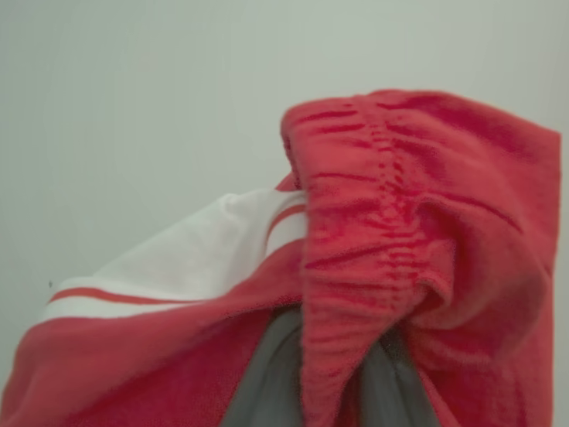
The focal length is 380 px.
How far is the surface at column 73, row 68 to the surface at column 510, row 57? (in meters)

roughly 0.518 m

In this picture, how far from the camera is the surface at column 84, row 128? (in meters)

roughly 0.442 m

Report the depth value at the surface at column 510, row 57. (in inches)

roughly 18.3 in

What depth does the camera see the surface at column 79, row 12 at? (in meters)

roughly 0.429 m

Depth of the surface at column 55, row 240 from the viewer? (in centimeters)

roughly 45.0 cm

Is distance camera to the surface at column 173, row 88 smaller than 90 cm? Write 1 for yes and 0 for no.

1

